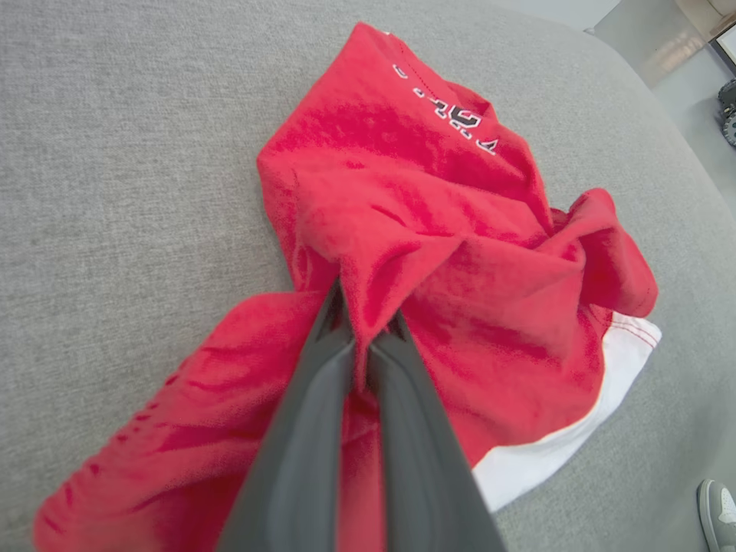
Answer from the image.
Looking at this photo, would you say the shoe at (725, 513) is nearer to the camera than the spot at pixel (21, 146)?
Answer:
no
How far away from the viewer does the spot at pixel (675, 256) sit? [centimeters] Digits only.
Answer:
33
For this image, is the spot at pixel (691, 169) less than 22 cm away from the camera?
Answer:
no
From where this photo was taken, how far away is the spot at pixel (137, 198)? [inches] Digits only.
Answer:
5
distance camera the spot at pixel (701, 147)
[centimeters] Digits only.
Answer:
186
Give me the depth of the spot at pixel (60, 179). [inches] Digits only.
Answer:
5
